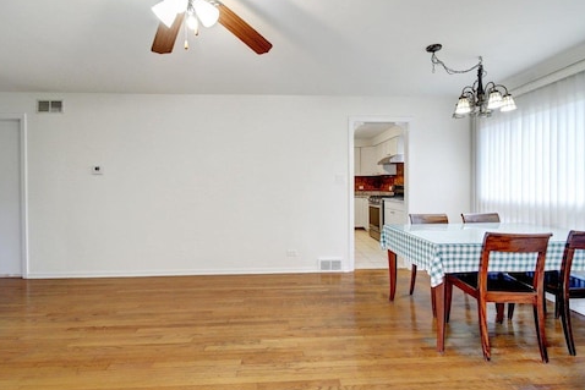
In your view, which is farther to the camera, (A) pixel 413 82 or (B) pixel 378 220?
(B) pixel 378 220

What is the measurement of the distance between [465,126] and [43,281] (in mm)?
5870

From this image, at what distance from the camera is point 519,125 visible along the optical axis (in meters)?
3.35

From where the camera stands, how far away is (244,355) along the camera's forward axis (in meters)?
2.17

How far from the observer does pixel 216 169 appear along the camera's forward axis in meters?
4.12

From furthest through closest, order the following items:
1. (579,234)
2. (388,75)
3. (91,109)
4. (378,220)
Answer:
(378,220) > (91,109) > (388,75) > (579,234)

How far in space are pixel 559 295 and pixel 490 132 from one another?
7.74ft

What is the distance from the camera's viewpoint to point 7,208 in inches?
162

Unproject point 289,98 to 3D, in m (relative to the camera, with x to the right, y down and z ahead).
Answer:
(-0.03, -1.30, 4.09)

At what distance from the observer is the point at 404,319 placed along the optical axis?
2664 mm

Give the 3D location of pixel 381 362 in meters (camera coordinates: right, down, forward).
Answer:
(0.59, 1.11, 2.04)

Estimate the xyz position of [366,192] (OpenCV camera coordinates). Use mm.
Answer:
(2094, -76, 8536)

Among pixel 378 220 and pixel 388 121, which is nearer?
pixel 388 121

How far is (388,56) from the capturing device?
288cm

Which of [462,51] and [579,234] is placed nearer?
[579,234]

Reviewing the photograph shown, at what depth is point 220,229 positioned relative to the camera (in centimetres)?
414

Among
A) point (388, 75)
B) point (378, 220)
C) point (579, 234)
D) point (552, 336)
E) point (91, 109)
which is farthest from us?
point (378, 220)

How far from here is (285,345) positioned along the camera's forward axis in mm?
2277

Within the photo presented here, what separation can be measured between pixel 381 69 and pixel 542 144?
71.8 inches

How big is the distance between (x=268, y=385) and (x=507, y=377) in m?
1.45

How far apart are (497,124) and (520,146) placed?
18.6 inches

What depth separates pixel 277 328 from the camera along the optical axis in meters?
2.56

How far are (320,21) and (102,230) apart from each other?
3688 mm
